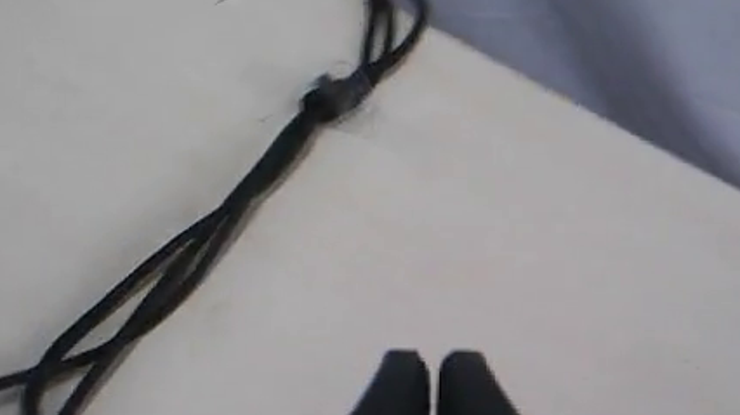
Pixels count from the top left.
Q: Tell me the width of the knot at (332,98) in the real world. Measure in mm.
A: I'd say 28 mm.
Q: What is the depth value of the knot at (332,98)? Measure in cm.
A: The camera is 54 cm from the knot at (332,98).
